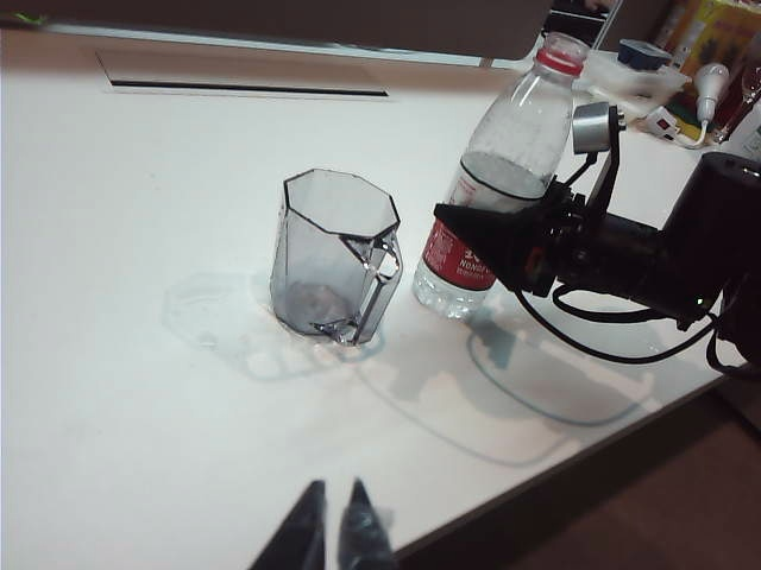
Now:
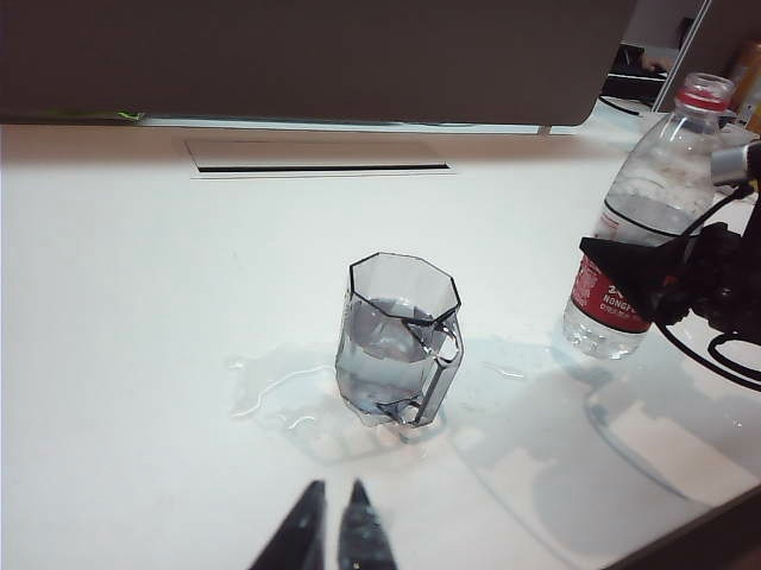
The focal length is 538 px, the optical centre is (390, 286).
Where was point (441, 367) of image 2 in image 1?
[381, 283]
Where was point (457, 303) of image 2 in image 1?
[396, 221]
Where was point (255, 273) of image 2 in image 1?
[181, 194]
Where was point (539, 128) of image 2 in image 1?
[481, 61]
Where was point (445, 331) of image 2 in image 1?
[384, 248]
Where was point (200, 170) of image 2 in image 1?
[114, 84]
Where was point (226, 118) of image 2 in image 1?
[144, 28]
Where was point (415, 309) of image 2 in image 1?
[354, 225]
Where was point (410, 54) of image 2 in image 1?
out of view
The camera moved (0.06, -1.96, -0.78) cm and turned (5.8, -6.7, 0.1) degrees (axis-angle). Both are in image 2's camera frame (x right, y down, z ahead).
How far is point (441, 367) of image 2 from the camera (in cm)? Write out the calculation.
In image 1: (381, 283)
Lens distortion: small
Corrected for the turn = (381, 283) rotated by (-5.8, 6.7, -0.1) degrees = (444, 338)
Shift in y = 338 - 367 = -29 px
Pixels from centre = 338 - 286 = 52 px
Depth = (focal length · move down - pixels from centre · move ahead) / shift = (538 · (-1.96) - 52 · (-0.78)) / (-29) = (-1054.48 - (-40.56)) / (-29) = -1013.92 / (-29) = 35.0 cm
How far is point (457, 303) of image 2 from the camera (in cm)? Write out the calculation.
In image 1: (396, 221)
Lens distortion: small
Corrected for the turn = (396, 221) rotated by (-5.8, 6.7, -0.1) degrees = (459, 275)
Shift in y = 275 - 303 = -28 px
Pixels from centre = 275 - 286 = -11 px
Depth = (focal length · move down - pixels from centre · move ahead) / shift = (538 · (-1.96) - (-11) · (-0.78)) / (-28) = (-1054.48 - 8.58) / (-28) = -1063.06 / (-28) = 38.0 cm
